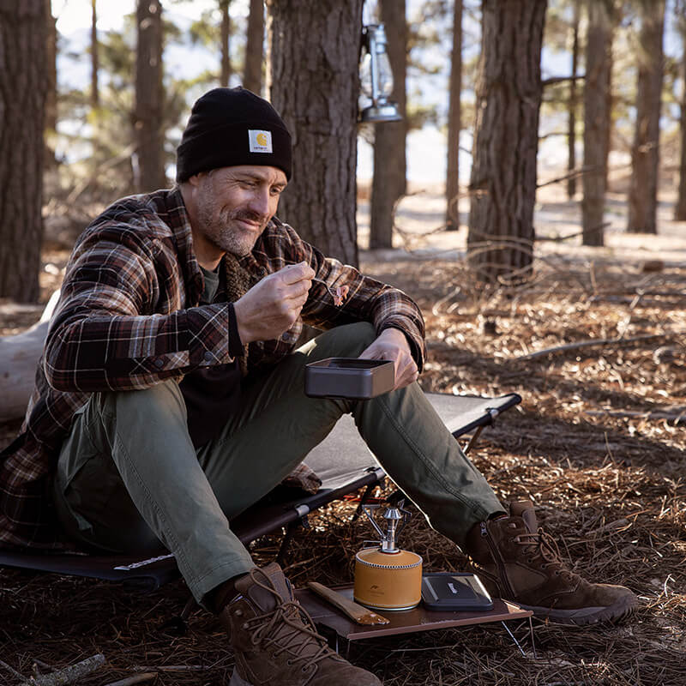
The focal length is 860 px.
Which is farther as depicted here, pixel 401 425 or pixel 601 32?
pixel 601 32

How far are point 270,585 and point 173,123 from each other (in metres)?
15.4

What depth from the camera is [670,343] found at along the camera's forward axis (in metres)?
5.08

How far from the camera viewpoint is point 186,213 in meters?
2.15

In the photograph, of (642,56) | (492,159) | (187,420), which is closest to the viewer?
(187,420)

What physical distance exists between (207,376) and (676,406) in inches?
102

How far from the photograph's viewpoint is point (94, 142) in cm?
1641

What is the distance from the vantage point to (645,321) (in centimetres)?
572

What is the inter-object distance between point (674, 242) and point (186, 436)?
43.1ft

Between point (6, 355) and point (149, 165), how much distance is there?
8920 mm

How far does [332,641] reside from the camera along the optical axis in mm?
1872

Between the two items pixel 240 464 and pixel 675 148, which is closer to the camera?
pixel 240 464

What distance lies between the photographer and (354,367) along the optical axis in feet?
6.40

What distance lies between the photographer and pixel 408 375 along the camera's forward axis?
2154mm

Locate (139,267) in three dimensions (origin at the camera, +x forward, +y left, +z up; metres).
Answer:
(1.95, 0.46, 0.17)

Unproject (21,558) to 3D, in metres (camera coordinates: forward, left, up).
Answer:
(1.88, 0.71, -0.48)

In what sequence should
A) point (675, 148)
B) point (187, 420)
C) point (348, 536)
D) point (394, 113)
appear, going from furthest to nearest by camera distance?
point (675, 148) → point (394, 113) → point (348, 536) → point (187, 420)

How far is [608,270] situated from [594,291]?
117 inches

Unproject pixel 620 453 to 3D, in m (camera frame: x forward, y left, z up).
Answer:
(3.36, -1.09, -0.43)

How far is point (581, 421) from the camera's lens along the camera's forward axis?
378cm

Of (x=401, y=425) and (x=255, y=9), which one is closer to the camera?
(x=401, y=425)

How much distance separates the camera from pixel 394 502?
7.71 feet

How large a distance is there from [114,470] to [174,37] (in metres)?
18.7
